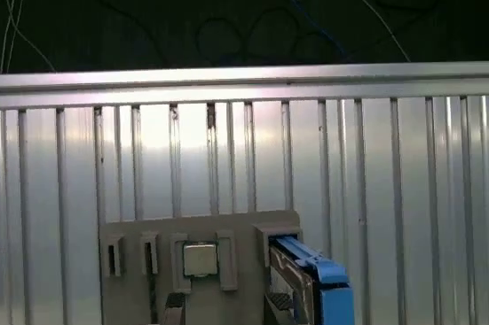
Operator: If you number the objects in this photo along a horizontal line so that the disk near (311, 285) gets a larger number than the small square CPU chip near (201, 259), do you start counting from the left or right?
Robot: left
Operator: In a depth map coloured red for near and blue for far, would the small square CPU chip near (201, 259) be bluer than the disk near (311, 285)?
Robot: yes
Operator: To place a cup beside the disk near (311, 285) on the side away from the small square CPU chip near (201, 259), should it go left or right of the disk near (311, 285) in the image?
Robot: right
